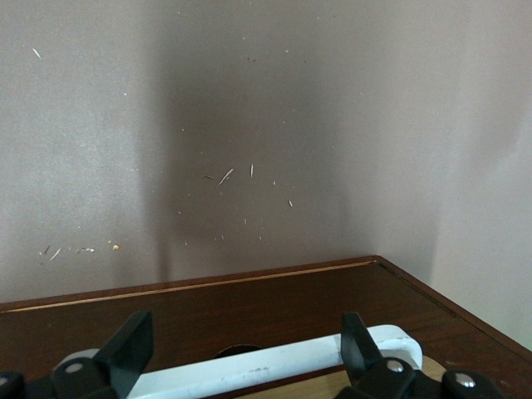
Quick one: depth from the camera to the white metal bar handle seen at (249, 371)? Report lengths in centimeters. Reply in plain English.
The white metal bar handle seen at (249, 371) sits 13.2 cm from the camera.
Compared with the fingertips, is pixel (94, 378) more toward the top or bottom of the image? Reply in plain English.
Pixel (94, 378) is closer to the bottom edge than the fingertips.
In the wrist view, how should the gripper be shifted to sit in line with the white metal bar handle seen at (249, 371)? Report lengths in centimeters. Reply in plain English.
Centering the claw on the white metal bar handle seen at (249, 371) means moving it 0.3 cm right and 0.4 cm down.
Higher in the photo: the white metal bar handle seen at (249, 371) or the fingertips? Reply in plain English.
The fingertips are higher in the photo.
